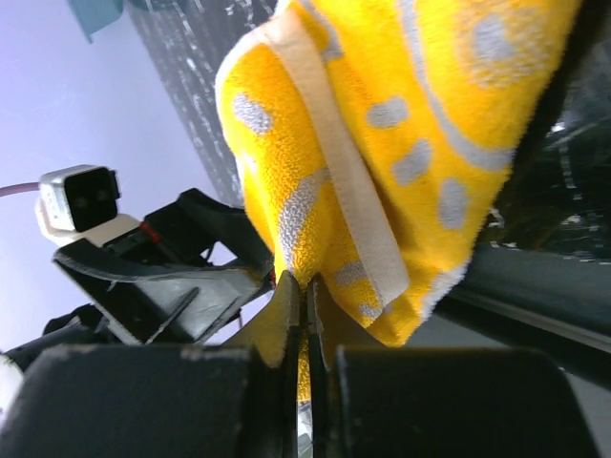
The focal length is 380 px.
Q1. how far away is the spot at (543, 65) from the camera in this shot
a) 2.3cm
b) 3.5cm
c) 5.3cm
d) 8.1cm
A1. d)

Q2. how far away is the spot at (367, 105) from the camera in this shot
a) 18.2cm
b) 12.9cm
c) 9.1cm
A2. b)

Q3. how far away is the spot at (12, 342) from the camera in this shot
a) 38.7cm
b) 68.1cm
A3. b)

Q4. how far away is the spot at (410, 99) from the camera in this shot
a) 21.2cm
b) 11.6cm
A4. b)

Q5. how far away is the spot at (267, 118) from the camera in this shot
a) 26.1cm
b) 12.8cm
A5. b)

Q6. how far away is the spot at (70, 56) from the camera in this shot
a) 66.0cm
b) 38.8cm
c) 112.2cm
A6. a)

